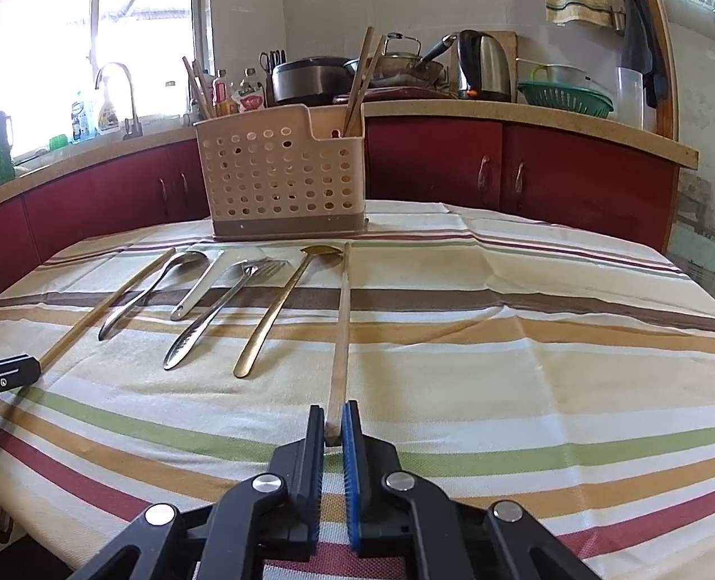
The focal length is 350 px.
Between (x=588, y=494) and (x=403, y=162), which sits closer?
(x=588, y=494)

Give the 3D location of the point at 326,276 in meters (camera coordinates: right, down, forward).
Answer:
(-0.024, -0.011, 0.271)

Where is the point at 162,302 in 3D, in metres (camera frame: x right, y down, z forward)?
(-0.156, 0.007, 0.246)

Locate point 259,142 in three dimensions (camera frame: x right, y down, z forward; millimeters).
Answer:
(-97, -155, 324)

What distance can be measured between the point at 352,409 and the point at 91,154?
85.2 centimetres

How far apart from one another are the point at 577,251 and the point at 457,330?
24.6 cm

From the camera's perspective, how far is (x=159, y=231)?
1.503 ft

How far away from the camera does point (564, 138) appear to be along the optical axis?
0.53 meters

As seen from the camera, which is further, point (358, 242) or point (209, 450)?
point (358, 242)

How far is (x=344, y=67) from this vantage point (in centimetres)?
97.4

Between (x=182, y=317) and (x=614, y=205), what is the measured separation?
720 millimetres

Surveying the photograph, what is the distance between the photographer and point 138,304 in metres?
0.25

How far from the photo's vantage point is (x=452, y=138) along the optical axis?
26.79 inches

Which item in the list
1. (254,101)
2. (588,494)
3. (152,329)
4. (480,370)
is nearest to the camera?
(588,494)

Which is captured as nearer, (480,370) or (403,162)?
(480,370)

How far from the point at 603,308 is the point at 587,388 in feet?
0.35

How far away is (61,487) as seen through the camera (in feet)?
0.30

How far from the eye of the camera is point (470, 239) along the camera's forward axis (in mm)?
338

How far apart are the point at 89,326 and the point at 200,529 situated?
0.24 m

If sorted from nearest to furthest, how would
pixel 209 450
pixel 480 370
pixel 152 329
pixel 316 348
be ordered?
1. pixel 209 450
2. pixel 480 370
3. pixel 316 348
4. pixel 152 329

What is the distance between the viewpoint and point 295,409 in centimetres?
14.6

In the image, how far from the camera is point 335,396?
0.15 metres

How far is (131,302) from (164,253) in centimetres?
11.4
